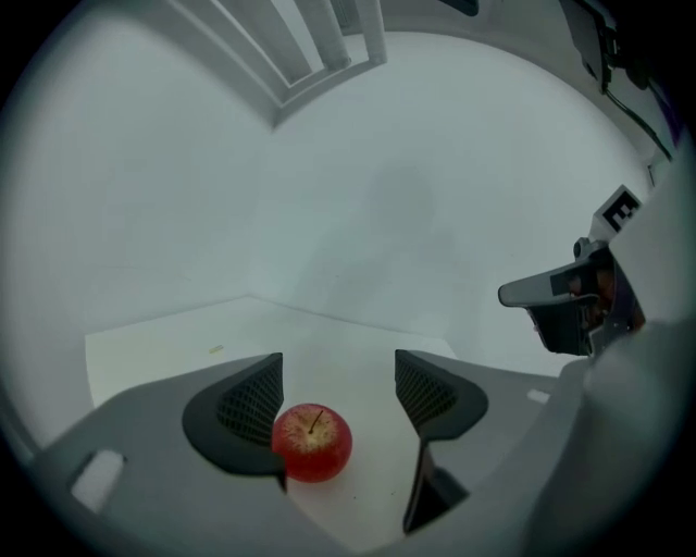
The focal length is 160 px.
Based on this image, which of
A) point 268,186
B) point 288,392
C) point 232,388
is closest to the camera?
point 232,388

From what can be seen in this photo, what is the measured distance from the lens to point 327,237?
1.890 ft

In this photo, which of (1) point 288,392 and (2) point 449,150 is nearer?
(1) point 288,392

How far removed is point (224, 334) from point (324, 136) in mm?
783

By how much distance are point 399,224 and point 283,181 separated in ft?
1.640

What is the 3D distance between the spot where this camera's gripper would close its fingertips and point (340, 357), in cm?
29.2

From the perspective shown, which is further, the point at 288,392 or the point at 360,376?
the point at 360,376

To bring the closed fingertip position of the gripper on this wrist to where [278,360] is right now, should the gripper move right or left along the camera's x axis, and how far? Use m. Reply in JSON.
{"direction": "left", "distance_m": 0.047}

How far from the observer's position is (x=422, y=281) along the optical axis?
517 millimetres

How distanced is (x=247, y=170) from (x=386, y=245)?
0.645 metres

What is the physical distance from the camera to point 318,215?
57.8cm

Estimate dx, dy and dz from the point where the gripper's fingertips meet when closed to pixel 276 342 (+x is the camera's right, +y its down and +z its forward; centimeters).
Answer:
(-18.9, 11.4, 27.3)

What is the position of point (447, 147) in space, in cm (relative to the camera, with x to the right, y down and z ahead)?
(36.1, -47.0, 45.0)

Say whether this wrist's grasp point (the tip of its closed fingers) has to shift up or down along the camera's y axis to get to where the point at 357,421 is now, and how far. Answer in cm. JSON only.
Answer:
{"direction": "down", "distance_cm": 16.3}

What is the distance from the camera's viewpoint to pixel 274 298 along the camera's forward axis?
0.645 meters

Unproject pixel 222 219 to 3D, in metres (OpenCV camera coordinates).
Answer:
(-0.465, -0.213, 0.504)

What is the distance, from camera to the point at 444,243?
1.610ft

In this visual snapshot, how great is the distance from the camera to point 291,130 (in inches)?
22.70

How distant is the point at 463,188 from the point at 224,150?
0.855 meters

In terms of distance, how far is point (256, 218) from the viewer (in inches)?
25.20

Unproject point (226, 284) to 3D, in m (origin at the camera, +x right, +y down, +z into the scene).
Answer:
(-0.492, 0.032, 0.579)

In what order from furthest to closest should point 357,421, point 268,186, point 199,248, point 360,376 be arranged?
point 268,186 > point 199,248 > point 360,376 > point 357,421

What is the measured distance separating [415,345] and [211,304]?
0.732 metres

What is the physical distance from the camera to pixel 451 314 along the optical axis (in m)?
0.500

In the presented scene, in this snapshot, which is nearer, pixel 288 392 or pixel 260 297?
pixel 288 392

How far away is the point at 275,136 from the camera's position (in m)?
0.596

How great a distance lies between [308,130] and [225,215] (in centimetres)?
50.1
